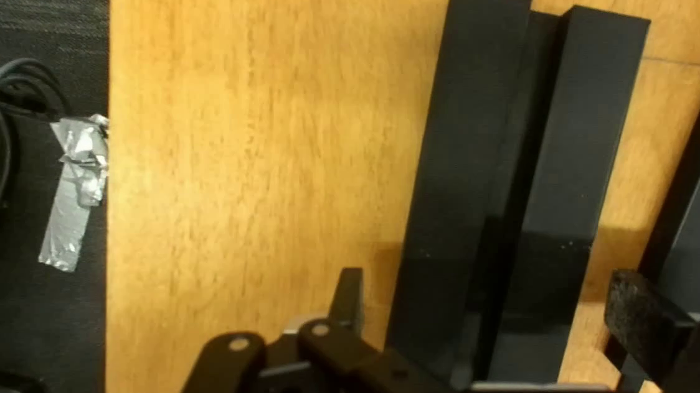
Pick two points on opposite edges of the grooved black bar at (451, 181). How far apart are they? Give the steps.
True size ≈ 2.5 cm
Opposite edges: (417, 175), (490, 188)
Size in pixels = sqrt((490 - 417)^2 + (188 - 175)^2) = 74 px
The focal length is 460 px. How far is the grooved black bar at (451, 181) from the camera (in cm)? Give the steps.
Depth = focal length * true size / size in pixels = 460 * 2.5 / 74 = 15.5 cm
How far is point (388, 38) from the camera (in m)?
0.159
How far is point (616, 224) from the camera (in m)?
0.171
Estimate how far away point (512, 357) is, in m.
0.165
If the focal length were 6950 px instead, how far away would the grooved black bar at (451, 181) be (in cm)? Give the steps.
Depth = focal length * true size / size in pixels = 6950 * 2.5 / 74 = 234.8 cm
